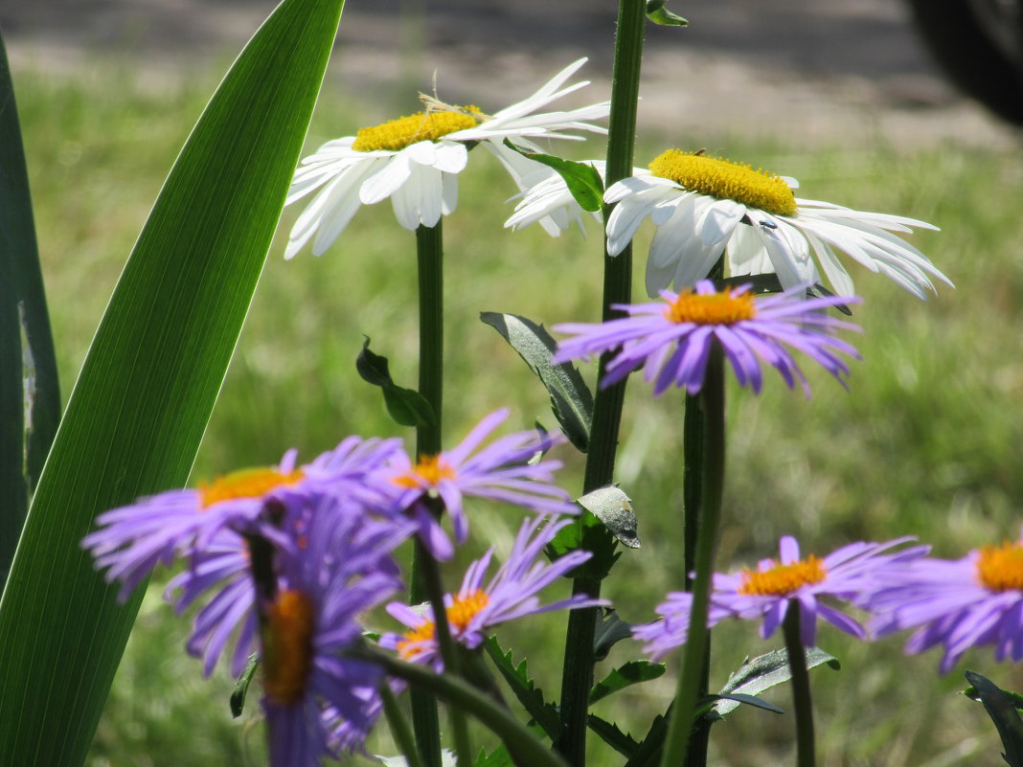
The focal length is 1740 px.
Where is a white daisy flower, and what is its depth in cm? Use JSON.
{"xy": [754, 229], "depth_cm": 35.2}
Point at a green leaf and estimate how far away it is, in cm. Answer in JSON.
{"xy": [550, 373], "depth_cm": 32.9}
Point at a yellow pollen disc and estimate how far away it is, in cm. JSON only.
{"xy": [726, 180], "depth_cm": 34.7}
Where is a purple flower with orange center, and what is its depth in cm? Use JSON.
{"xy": [709, 324], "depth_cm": 25.1}
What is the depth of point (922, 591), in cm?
24.2
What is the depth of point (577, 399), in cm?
32.9
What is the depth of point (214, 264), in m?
0.347
